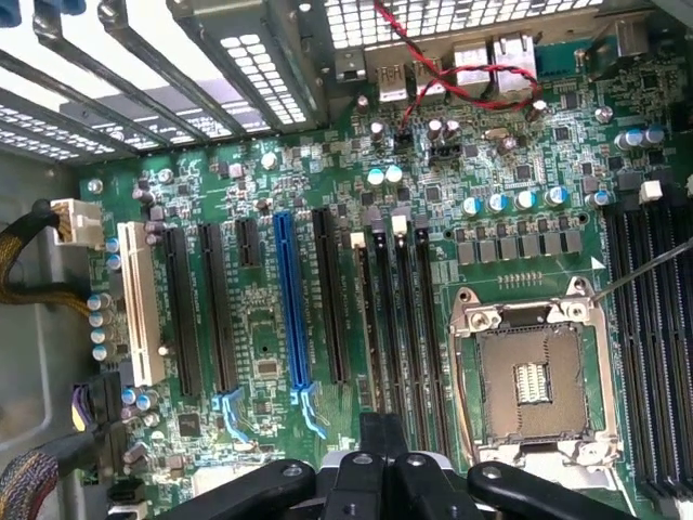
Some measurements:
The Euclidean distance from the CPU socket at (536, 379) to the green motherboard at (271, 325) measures 140mm.
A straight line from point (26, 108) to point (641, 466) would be 314mm long.
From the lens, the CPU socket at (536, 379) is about 214mm away.
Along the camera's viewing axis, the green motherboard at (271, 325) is 229mm out.
